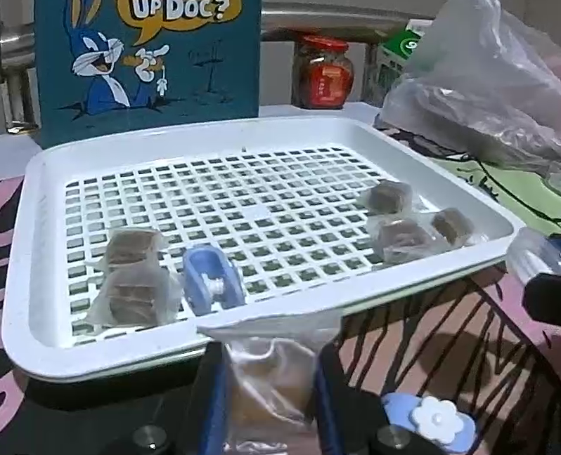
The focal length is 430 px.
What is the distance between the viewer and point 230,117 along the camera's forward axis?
0.509 metres

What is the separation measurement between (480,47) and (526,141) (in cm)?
12.1

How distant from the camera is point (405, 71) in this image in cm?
56.1

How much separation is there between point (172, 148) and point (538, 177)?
40.3cm

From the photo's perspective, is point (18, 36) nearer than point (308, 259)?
No

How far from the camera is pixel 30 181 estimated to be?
10.98 inches

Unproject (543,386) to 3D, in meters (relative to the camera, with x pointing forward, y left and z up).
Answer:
(0.192, -0.143, -0.085)

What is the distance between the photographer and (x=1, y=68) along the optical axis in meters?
0.429

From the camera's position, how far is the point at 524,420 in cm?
17.4

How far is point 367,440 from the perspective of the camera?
0.078m

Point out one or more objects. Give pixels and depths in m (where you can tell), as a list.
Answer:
- white perforated tray [46, 331]: 0.181 m
- clear snack packet [271, 387]
- blue hair clip [211, 285]: 0.207 m

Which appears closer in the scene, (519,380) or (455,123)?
(519,380)

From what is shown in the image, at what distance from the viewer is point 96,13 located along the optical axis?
0.395 metres

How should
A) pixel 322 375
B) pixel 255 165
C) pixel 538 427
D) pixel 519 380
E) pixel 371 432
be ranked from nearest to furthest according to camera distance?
1. pixel 371 432
2. pixel 322 375
3. pixel 538 427
4. pixel 519 380
5. pixel 255 165

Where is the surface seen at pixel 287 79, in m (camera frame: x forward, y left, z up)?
(1.788, -0.030, 0.638)

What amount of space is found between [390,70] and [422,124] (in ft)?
0.471

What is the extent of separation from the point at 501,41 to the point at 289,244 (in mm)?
353

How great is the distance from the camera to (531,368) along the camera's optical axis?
0.203 metres
